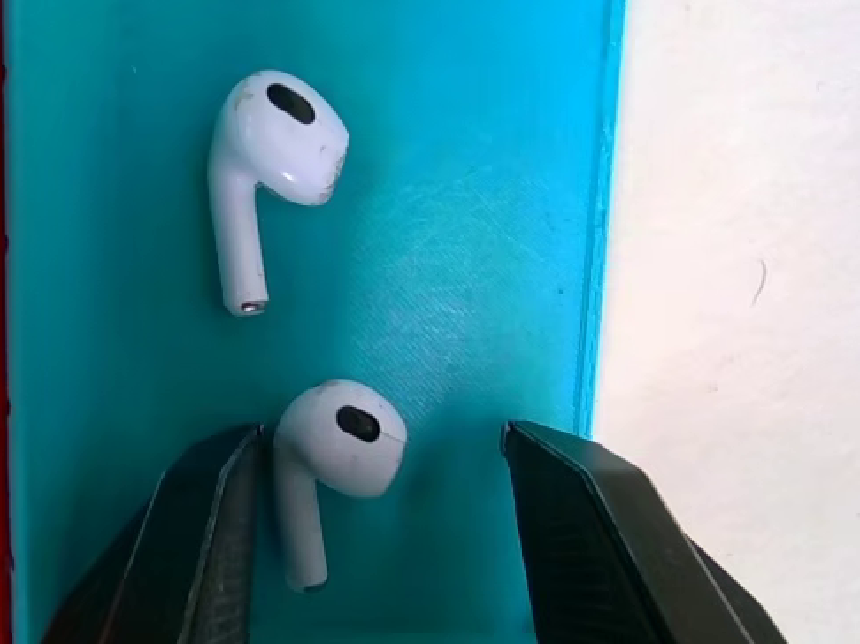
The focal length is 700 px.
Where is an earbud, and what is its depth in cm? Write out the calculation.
Location: (278, 140)
Opposite edges: (225, 305), (300, 80)
Size in pixels = √((300 - 225)² + (305 - 80)²) = 237 px
True size ≈ 3.0 cm
Distance from the camera = focal length · true size / size in pixels = 700 · 3.0 / 237 = 8.9 cm
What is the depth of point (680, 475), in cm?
11.6
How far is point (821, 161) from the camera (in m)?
0.112
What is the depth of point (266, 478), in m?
0.098
